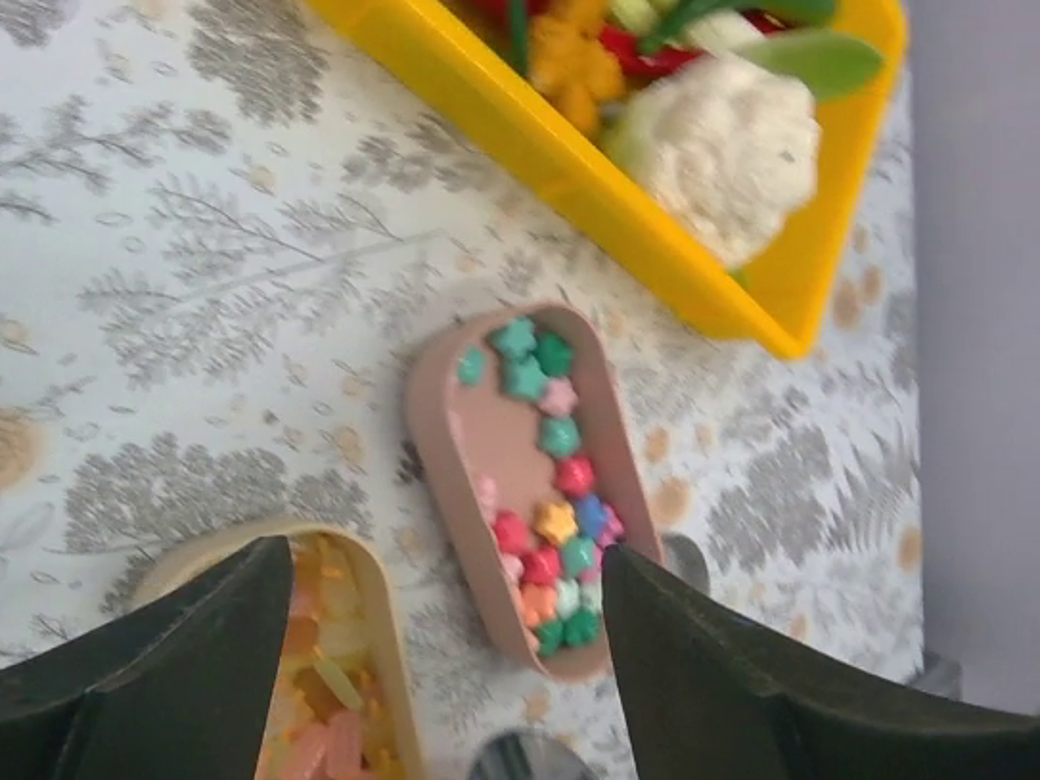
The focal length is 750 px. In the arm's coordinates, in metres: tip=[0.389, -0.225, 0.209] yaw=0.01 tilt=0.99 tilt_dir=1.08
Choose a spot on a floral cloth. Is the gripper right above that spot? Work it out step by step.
Floral cloth: pixel (165, 234)
Spot straight below the gripper: (174, 491)
Gap right in the picture ~ -0.003 m
Gap up in the picture ~ 0.101 m
Picture right, in the arm's axes = (cos(yaw), sin(yaw)) = (cos(0.01), sin(0.01)) = (1.000, 0.010)
Picture up, in the arm's axes = (-sin(yaw), cos(yaw)) = (-0.010, 1.000)
Move = gap right * picture right + gap up * picture up = -0.003 * (1.000, 0.010) + 0.101 * (-0.010, 1.000) = (-0.004, 0.101) m
New position = tip + move = (0.389, -0.225) + (-0.004, 0.101) = (0.385, -0.124) m
Length of the move = sqrt((-0.004)**2 + 0.101**2) = 0.101 m
Lined up (within 0.02 m)? 0.101 >= 0.02, so no
